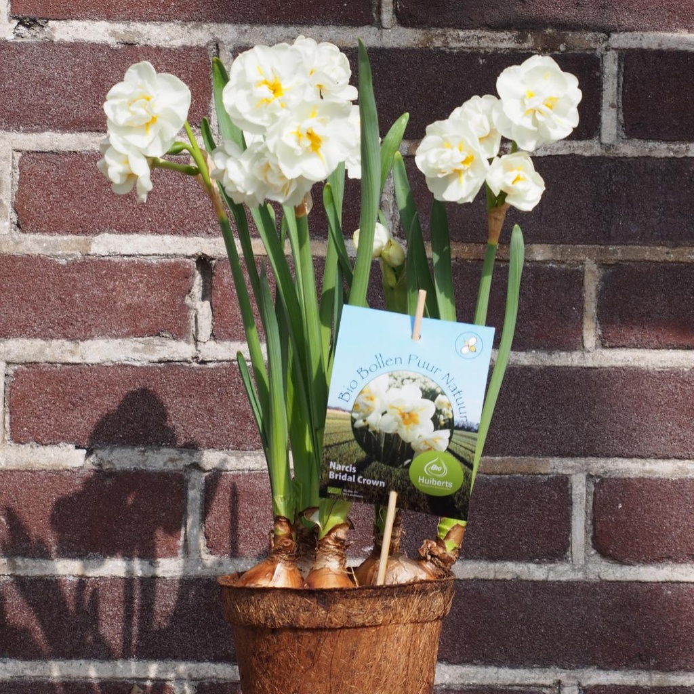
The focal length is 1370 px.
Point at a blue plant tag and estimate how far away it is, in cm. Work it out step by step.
Location: (404, 412)
Edges: (398, 503), (412, 318)
Apparent size = √((412 - 398)² + (503 - 318)²) = 186 px
Real size ≈ 9.7 cm
Depth = focal length × real size / apparent size = 1370 × 9.7 / 186 = 71.4 cm
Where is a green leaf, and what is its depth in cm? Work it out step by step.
Location: (366, 181)
Edges: (362, 41), (364, 304)
Apparent size = √((364 - 362)² + (304 - 41)²) = 263 px
Real size ≈ 13.8 cm
Depth = focal length × real size / apparent size = 1370 × 13.8 / 263 = 71.9 cm
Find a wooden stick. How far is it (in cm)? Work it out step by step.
Location: (386, 538)
Edges: (379, 585), (394, 491)
Apparent size = √((394 - 379)² + (585 - 491)²) = 95 px
Real size ≈ 5.0 cm
Depth = focal length × real size / apparent size = 1370 × 5.0 / 95 = 72.1 cm
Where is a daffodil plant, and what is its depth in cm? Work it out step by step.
Location: (302, 315)
Edges: (331, 45), (331, 585)
Apparent size = 585 - 45 = 540 px
Real size ≈ 28.5 cm
Depth = focal length × real size / apparent size = 1370 × 28.5 / 540 = 72.3 cm
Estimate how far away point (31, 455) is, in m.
0.909
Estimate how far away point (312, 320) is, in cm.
73.7
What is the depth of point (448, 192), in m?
0.704
